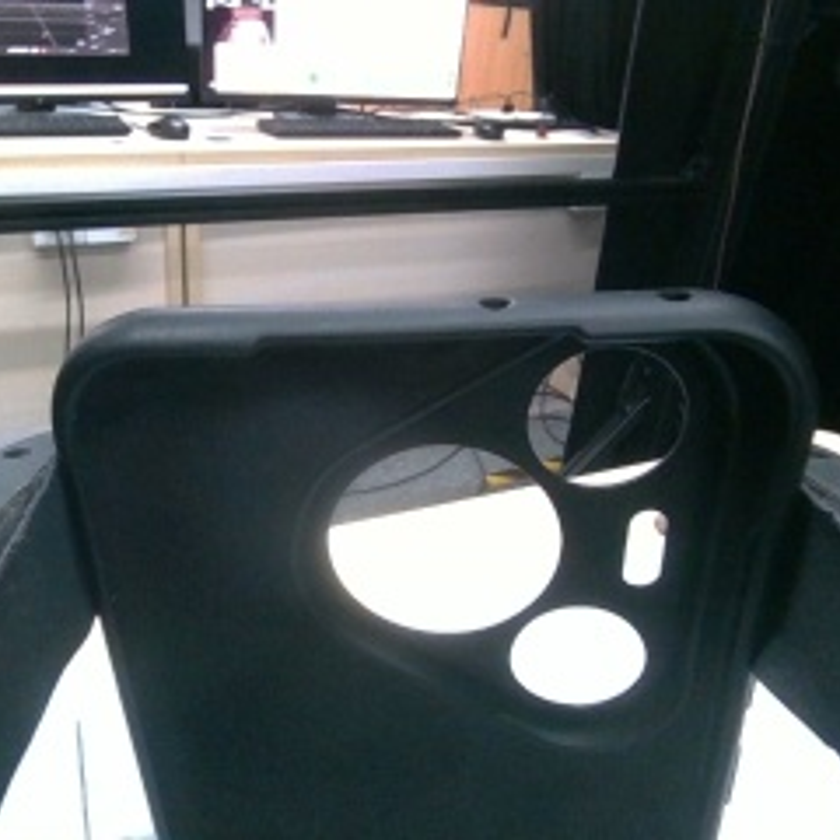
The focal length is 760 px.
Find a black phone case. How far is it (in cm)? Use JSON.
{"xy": [337, 726], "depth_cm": 9.3}
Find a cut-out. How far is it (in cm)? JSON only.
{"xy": [439, 575], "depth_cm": 46.1}
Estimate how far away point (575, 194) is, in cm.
127.6
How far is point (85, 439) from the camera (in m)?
0.081
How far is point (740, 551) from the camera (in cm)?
8.1
